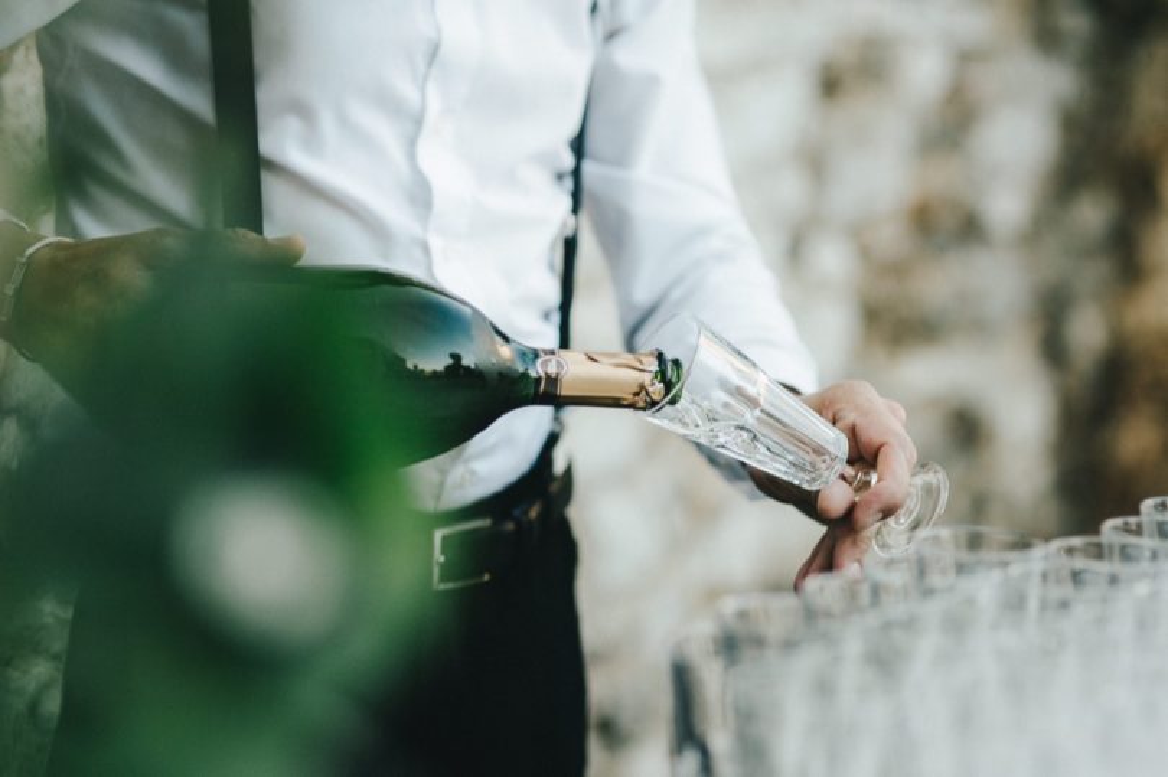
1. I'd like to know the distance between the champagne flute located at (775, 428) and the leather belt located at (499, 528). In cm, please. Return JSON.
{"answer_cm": 28.0}
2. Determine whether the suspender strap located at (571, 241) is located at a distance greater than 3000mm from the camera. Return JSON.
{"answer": false}
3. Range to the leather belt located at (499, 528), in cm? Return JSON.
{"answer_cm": 120.0}
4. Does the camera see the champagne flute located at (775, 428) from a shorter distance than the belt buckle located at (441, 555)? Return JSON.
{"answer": true}
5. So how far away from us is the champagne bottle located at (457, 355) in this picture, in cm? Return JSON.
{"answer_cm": 96.7}
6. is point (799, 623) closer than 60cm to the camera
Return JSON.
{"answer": false}
